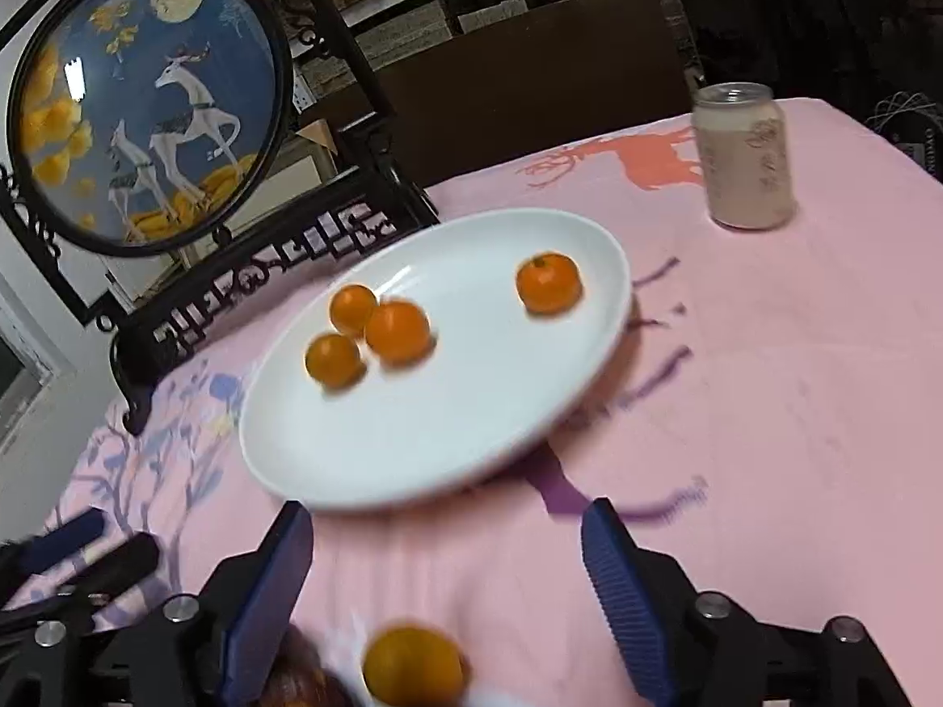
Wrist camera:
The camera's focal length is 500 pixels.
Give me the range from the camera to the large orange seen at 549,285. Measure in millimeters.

It's roughly 277mm from the lens.

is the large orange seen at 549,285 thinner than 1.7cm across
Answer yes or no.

no

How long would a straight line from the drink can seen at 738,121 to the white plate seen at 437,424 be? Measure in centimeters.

I'd say 25.7cm.

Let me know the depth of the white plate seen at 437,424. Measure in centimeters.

Roughly 26.9cm.

